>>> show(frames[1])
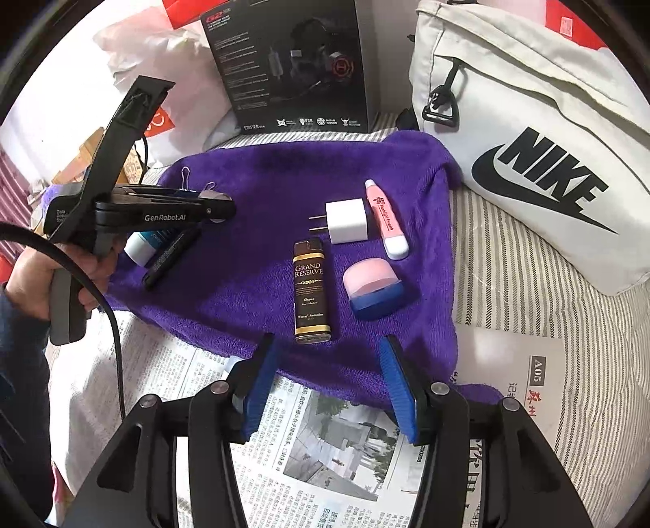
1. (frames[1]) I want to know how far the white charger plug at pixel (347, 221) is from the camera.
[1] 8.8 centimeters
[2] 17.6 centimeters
[2]
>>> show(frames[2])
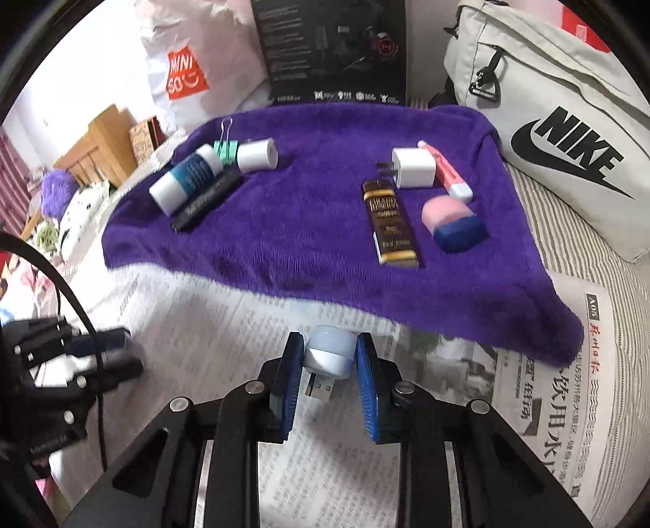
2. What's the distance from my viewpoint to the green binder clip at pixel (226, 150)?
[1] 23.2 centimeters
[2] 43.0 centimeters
[1]
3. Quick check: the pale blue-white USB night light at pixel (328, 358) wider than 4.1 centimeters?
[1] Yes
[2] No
[2]
